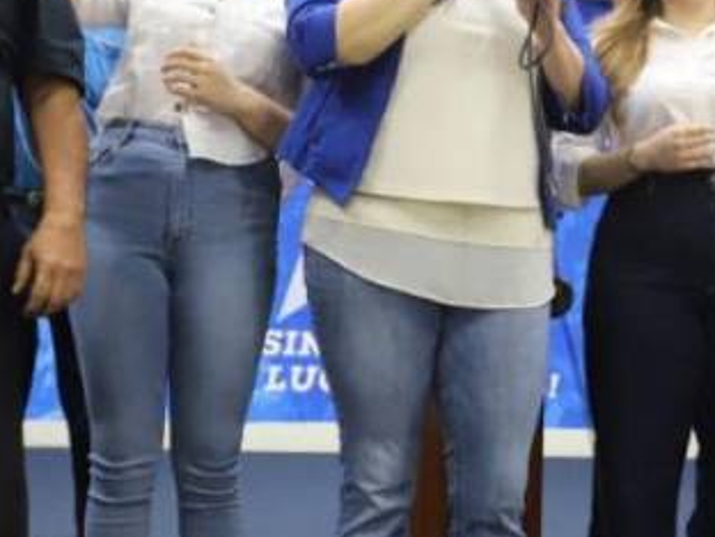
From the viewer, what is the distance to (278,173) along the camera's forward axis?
180 cm

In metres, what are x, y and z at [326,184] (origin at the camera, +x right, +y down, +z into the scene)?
(-0.04, -0.11, 1.59)

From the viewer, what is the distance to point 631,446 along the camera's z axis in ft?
5.56

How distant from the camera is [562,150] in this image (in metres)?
1.85

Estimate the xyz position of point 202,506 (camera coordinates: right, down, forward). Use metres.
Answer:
(-0.22, 0.35, 1.74)

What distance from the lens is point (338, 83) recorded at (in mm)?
1624

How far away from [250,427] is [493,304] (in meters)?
4.69

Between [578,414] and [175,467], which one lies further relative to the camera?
[578,414]

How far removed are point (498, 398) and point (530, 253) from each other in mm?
203

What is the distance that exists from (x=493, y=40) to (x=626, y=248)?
369mm

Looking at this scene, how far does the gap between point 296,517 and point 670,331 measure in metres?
2.67

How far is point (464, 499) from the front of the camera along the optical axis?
1602mm

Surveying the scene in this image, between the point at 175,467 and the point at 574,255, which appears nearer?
the point at 175,467

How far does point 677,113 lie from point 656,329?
330 millimetres

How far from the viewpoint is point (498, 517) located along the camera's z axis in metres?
1.58

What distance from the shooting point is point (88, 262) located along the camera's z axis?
1702 mm

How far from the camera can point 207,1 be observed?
1.84m

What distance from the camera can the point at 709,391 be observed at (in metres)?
1.73

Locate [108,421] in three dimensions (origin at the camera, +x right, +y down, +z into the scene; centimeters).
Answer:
(-35, 22, 169)

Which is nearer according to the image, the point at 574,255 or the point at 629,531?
the point at 629,531

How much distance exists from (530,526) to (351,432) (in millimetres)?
694
